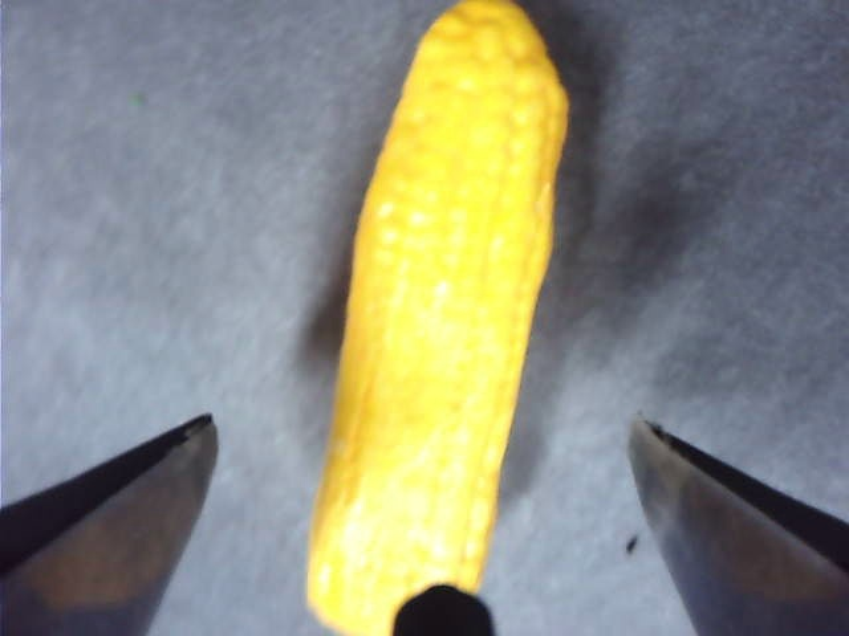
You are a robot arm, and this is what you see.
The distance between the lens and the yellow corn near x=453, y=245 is 11.0 cm.
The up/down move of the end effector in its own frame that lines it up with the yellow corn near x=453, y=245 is 4.5 cm up.
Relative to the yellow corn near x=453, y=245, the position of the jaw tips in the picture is lower.
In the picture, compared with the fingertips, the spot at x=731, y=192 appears higher.
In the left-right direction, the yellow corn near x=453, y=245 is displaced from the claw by 0.3 cm right.
